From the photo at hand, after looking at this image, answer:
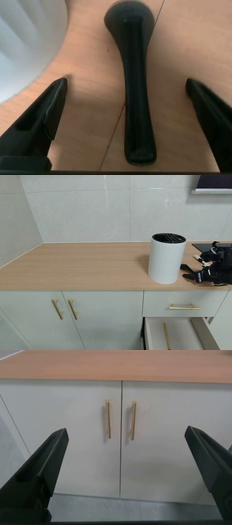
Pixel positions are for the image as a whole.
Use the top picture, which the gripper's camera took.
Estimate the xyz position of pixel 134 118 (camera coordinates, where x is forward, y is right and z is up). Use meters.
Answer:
(0.115, 0.014, -0.023)

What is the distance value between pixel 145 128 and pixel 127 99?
25 millimetres

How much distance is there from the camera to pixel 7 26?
0.097 metres

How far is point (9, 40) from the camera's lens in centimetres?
10.4

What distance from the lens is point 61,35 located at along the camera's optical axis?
0.465ft

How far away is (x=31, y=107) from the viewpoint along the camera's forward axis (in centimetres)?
8.9

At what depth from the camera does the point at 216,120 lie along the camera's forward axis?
85mm

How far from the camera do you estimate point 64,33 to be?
14.6 centimetres

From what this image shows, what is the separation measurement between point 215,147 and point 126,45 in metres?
0.092

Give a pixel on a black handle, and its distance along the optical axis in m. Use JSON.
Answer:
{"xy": [136, 73], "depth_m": 0.124}

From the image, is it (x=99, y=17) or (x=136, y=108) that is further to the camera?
(x=99, y=17)

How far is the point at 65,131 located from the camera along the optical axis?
0.407ft

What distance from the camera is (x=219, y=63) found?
0.450 ft

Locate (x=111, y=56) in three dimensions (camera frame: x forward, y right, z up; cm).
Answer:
(14.1, -0.4, 2.7)

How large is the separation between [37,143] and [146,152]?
0.070 metres

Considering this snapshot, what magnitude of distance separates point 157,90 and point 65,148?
0.086 metres
